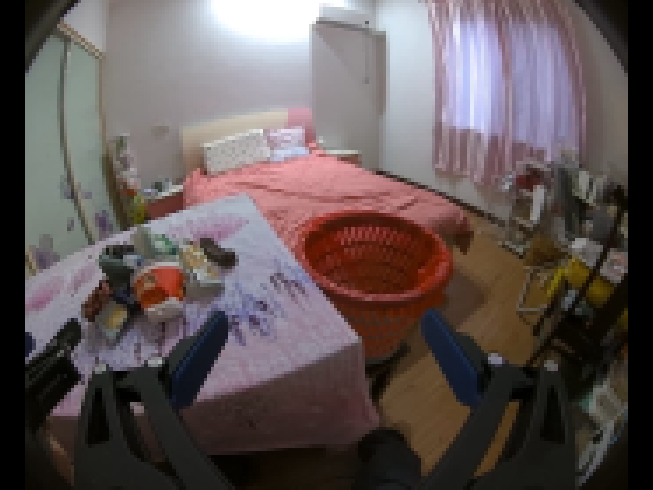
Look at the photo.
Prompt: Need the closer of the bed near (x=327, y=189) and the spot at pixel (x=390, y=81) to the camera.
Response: the bed near (x=327, y=189)

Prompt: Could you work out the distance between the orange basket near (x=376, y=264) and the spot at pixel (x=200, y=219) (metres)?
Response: 0.44 metres

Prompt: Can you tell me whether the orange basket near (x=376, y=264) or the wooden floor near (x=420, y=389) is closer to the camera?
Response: the orange basket

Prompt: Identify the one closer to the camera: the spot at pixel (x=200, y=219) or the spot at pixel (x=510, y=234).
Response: the spot at pixel (x=200, y=219)

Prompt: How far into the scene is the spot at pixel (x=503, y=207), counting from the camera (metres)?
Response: 1.78 metres

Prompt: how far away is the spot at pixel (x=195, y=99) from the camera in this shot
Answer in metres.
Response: 1.69 metres

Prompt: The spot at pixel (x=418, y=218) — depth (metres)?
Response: 1.03 metres

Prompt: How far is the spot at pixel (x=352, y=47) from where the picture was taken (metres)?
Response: 2.18 metres

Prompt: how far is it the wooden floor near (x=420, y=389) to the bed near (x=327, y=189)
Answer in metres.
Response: 1.23 metres

